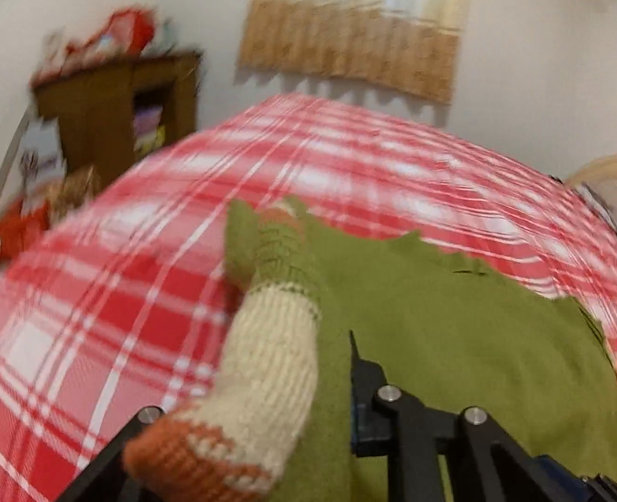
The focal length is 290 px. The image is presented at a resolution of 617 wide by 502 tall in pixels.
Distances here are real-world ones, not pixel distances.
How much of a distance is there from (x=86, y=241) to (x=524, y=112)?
8.279 ft

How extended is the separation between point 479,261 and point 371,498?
0.28 m

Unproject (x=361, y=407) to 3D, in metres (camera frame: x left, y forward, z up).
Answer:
(-0.016, 0.076, -0.046)

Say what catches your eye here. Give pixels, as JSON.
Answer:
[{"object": "orange cuff", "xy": [166, 457]}]

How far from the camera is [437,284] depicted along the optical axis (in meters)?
0.25

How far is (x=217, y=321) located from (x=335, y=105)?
108.3 cm

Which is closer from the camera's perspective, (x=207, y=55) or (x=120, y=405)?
(x=120, y=405)

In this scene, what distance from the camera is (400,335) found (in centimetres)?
19.0

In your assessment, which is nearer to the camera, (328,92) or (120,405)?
(120,405)

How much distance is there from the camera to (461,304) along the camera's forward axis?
231mm

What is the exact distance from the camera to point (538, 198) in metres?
0.65

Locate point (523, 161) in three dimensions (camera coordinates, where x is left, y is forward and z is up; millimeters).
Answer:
(-1729, 1763, 750)

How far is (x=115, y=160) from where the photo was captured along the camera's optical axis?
122.2 centimetres

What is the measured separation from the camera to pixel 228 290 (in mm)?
199

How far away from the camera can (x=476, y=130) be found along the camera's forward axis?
1751mm

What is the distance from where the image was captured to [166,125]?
5.547 ft

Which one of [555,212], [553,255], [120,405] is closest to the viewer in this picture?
[120,405]

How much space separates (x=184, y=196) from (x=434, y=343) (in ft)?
0.92
